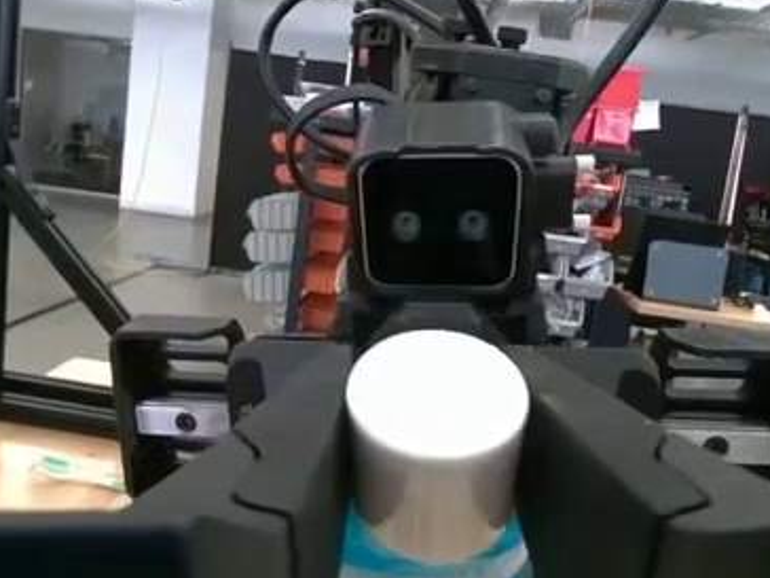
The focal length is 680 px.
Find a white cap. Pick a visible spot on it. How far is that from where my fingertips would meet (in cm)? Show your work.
Where the fingertips would meet: pixel (422, 372), depth ≈ 10.9 cm
White cap: pixel (434, 396), depth ≈ 8.6 cm
Ahead = object depth - fingertip depth = 8.6 - 10.9 = -2.3 cm
Right of the fingertips ≈ -0.1 cm
Down from the fingertips ≈ -0.1 cm
Total distance = sqrt(ahead^2 + right^2 + down^2) = sqrt((-2.3)^2 + (-0.1)^2 + (-0.1)^2) = 2.3 cm
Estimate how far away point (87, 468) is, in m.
0.575
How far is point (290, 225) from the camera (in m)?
2.695
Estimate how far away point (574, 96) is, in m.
0.241
